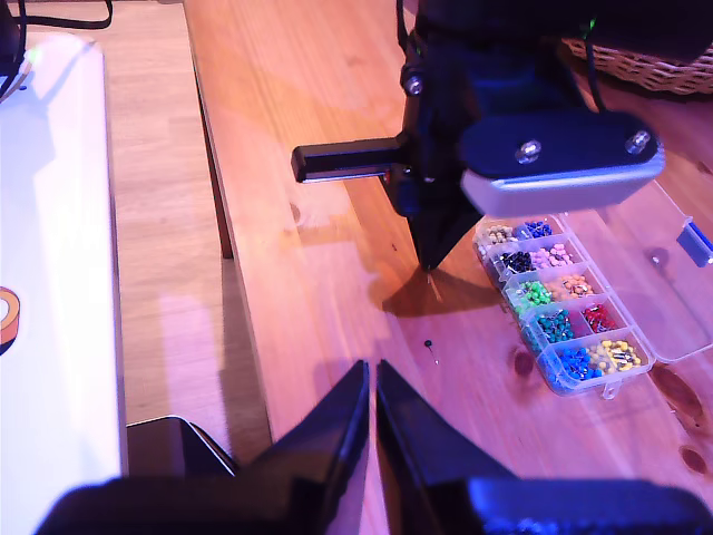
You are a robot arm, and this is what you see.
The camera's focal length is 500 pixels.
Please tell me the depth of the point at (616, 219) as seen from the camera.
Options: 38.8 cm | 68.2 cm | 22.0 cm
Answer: 38.8 cm
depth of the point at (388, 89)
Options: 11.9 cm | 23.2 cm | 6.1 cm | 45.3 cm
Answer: 45.3 cm
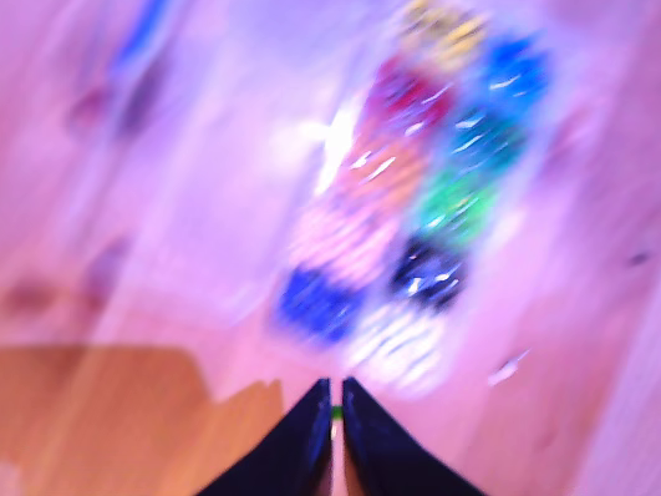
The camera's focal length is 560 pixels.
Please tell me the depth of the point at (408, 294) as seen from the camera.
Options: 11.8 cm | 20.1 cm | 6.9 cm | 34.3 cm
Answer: 20.1 cm
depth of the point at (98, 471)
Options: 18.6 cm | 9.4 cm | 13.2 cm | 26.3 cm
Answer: 18.6 cm
